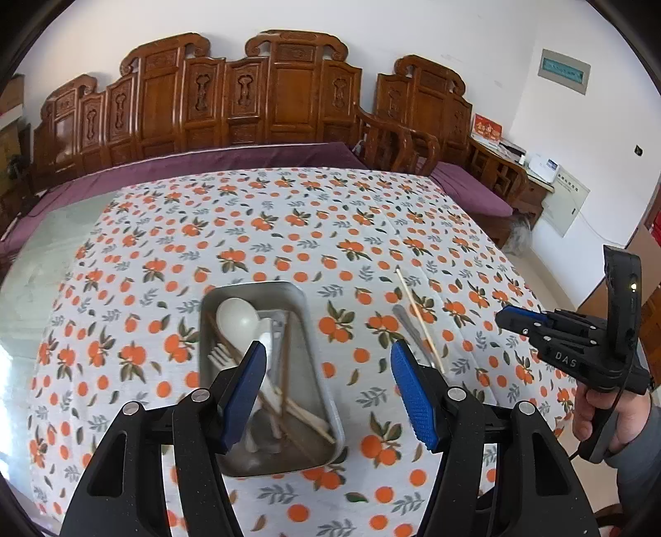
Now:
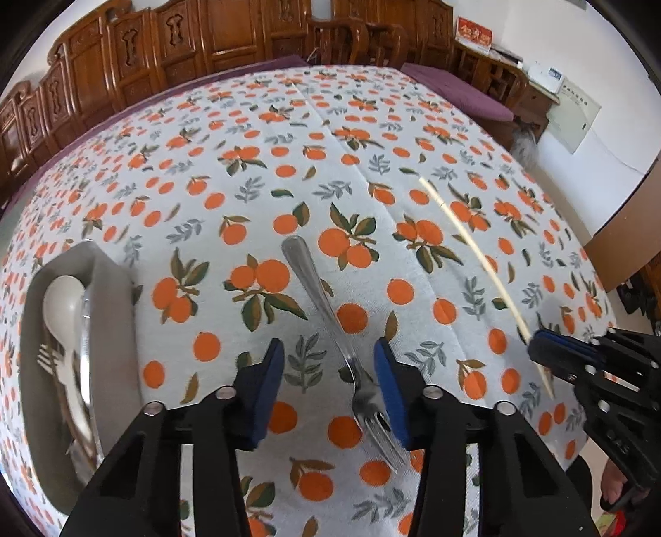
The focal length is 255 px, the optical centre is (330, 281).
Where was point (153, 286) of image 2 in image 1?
[317, 320]
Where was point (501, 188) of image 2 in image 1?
[498, 282]
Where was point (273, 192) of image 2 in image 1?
[380, 278]
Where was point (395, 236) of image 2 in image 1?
[444, 309]
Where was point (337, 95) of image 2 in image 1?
[397, 206]
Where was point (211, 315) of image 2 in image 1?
[361, 340]
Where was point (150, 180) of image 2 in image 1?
[284, 246]
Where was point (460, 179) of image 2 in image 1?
[473, 277]
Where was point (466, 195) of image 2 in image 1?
[476, 287]
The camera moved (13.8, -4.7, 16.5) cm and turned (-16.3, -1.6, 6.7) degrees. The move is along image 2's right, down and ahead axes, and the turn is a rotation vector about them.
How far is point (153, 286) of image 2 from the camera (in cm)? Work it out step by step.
Match in image 1: (317, 320)
Lens distortion: too large to triangulate
Estimated depth ≈ 17.1 cm
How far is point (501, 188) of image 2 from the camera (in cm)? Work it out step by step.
Match in image 1: (498, 282)
Lens distortion: too large to triangulate
Estimated depth ≈ 25.8 cm
